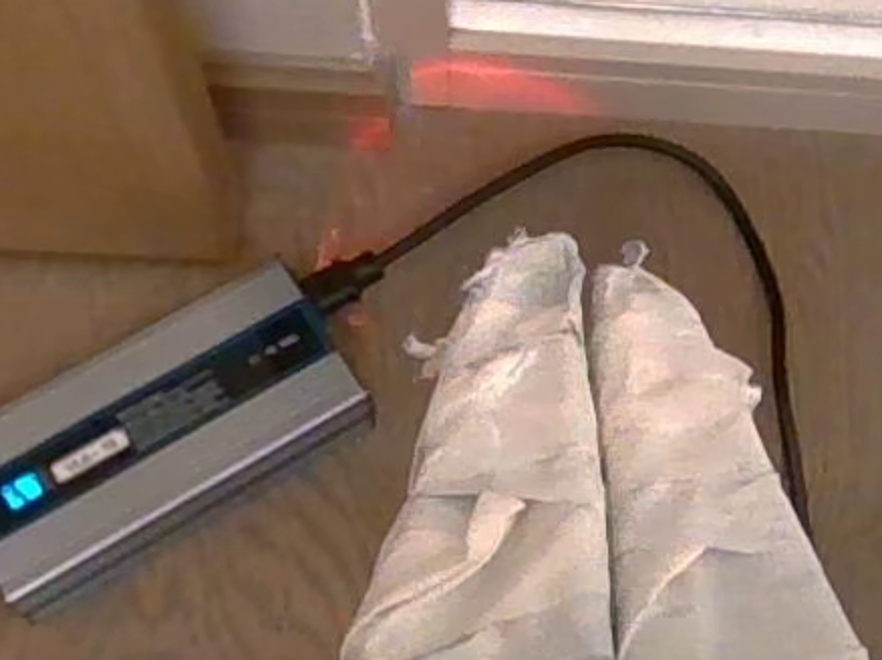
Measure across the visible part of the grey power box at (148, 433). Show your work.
Actual size: about 10.4 cm
Opposite edges: (104, 353), (194, 515)
Apparent size = sqrt((194 - 104)^2 + (515 - 353)^2) = 185 px
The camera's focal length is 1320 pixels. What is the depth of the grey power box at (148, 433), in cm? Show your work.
Distance = focal length * actual size / apparent size = 1320 * 10.4 / 185 = 74.2 cm
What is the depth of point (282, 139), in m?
0.84
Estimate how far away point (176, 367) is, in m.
0.72
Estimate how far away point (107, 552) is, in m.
0.69
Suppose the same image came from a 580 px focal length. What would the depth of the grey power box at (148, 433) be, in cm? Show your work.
Distance = focal length * actual size / apparent size = 580 * 10.4 / 185 = 32.6 cm
